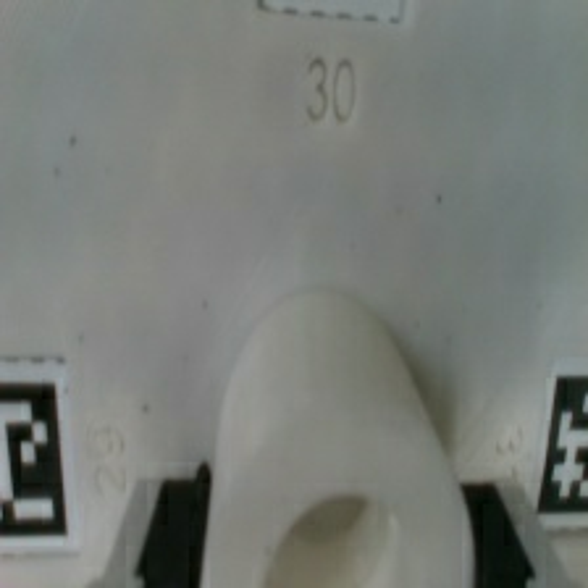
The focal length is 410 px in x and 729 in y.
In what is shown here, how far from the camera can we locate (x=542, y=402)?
9.2 centimetres

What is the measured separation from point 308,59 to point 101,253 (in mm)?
44

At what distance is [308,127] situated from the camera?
7.7 cm

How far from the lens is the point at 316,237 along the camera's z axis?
0.08 m

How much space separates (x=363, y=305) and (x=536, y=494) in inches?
1.96

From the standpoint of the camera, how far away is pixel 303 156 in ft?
0.26

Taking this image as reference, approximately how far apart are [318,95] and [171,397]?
4.5cm

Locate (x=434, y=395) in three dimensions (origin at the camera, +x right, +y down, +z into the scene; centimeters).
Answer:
(2.9, 1.3, 9.0)

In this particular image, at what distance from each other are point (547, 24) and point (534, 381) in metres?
0.04

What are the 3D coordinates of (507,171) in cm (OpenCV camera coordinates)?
(4.1, -1.3, 8.2)

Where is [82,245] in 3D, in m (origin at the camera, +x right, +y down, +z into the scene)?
(-0.040, -0.005, 0.078)

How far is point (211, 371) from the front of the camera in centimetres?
8.4

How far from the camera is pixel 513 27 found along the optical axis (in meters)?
0.08

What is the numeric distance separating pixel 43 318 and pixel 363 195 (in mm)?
63

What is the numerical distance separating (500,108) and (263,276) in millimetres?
49

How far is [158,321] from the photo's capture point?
0.268 ft

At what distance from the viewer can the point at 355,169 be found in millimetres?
80

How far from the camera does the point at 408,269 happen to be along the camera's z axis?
84 millimetres
